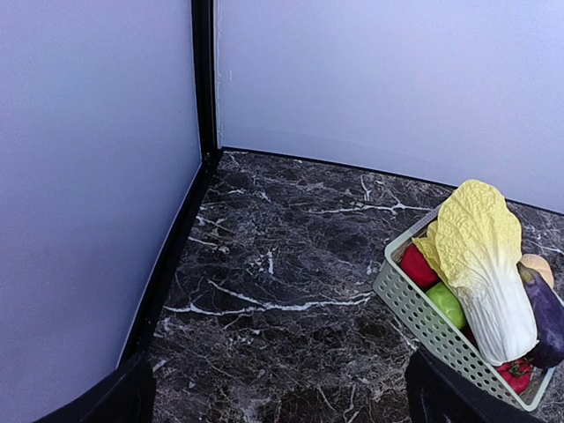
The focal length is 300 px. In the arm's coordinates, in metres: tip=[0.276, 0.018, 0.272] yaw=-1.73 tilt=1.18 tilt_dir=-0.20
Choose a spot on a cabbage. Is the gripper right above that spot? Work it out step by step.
Cabbage: pixel (472, 244)
Spot straight below the gripper: below the image
Error right in the image: about 0.220 m
Error up in the image: about 0.141 m
Image right, in the arm's axes = (cos(yaw), sin(yaw)) = (cos(-1.73), sin(-1.73)) = (-0.159, -0.987)
Image up, in the arm's axes = (-sin(yaw), cos(yaw)) = (0.987, -0.159)
Move = error right * image right + error up * image up = 0.220 * (-0.159, -0.987) + 0.141 * (0.987, -0.159) = (0.104, -0.240) m
New position = tip + move = (0.276, 0.018) + (0.104, -0.240) = (0.380, -0.222) m
Distance to move = sqrt(0.104^2 + (-0.240)^2) = 0.262 m
Lined up (within 0.02 m)? 0.262 >= 0.02, so no
